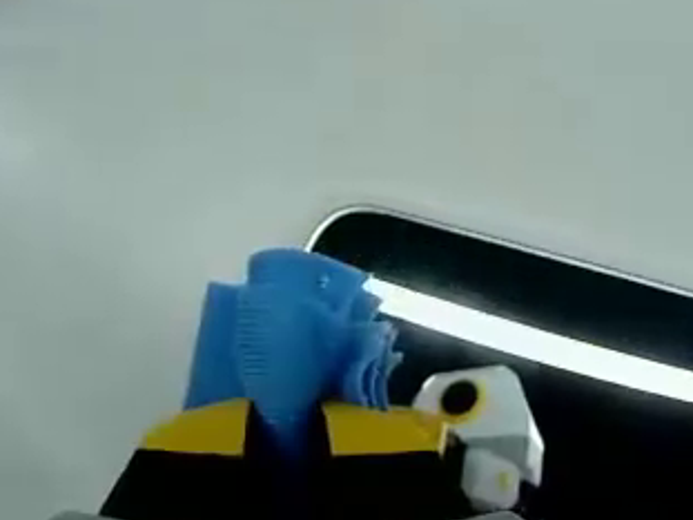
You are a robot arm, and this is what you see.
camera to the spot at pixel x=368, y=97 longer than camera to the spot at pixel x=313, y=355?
Yes

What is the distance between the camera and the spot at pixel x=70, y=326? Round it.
17 centimeters

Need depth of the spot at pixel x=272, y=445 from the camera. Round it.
10 centimeters

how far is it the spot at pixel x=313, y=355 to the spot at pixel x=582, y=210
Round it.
10 centimeters

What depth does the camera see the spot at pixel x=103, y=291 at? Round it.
17 centimeters

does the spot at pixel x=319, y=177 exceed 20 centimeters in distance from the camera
No

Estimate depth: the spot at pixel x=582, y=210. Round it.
14 centimeters

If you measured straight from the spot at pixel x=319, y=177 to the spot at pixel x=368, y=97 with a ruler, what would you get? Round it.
4 centimeters

